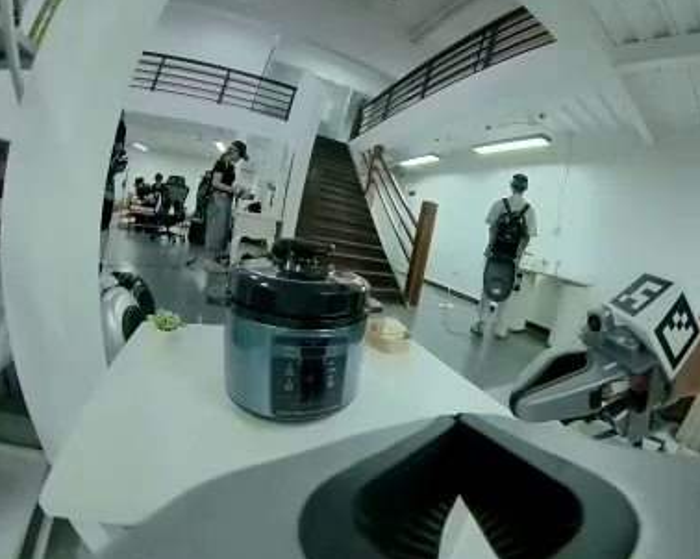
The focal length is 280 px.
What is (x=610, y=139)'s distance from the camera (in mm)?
2043

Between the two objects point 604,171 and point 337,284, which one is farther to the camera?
point 604,171

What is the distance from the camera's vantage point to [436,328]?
2.709 metres

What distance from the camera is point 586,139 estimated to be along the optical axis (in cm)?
232.3

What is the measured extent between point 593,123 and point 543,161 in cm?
84.1

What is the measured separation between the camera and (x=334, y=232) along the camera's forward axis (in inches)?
151.83

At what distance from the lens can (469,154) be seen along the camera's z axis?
4.156 m

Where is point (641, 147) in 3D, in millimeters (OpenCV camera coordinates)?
(2893, -1486, 1710)

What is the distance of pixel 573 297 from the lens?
219.9 cm

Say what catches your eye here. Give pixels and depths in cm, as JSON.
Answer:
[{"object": "cooker", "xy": [293, 350], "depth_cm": 40.7}]

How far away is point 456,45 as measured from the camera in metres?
3.049

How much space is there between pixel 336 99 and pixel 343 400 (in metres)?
6.680

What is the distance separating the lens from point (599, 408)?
0.166 meters

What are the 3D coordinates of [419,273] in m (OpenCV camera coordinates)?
(0.825, -0.081, 3.316)

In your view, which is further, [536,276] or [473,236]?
[473,236]

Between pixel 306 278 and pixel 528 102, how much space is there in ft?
10.495

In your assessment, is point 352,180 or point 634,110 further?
point 352,180

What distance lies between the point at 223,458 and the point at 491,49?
3.974 m
